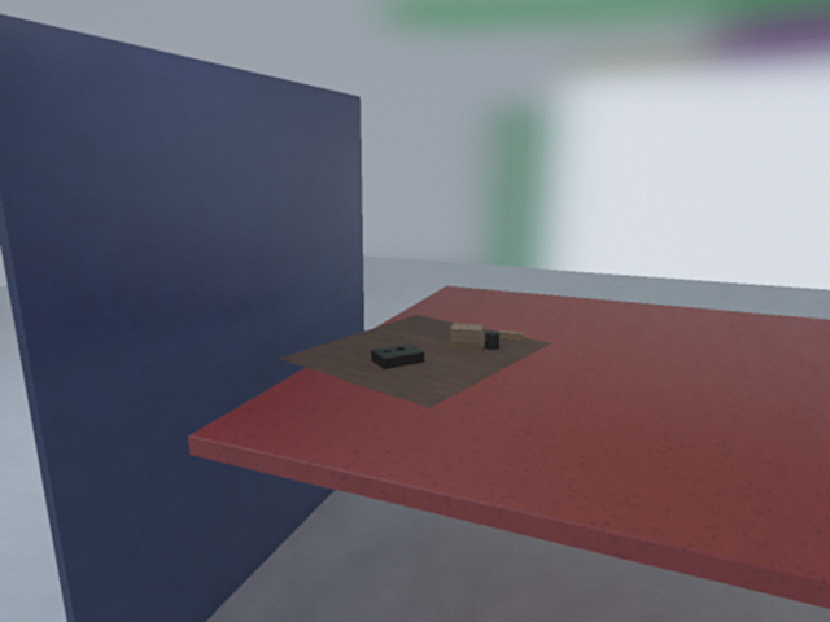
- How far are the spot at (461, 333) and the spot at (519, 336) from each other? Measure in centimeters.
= 14.0
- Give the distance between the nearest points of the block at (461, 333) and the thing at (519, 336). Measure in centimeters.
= 5.1
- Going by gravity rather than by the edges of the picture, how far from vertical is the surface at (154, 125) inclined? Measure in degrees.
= 0
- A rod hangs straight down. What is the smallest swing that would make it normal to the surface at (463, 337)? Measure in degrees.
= 90
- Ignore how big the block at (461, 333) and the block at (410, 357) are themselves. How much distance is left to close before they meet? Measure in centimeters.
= 8.6
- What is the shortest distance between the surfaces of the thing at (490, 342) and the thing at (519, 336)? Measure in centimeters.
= 5.0
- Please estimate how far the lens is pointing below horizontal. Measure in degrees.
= 15
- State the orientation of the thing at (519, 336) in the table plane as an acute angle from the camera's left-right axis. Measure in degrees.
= 13
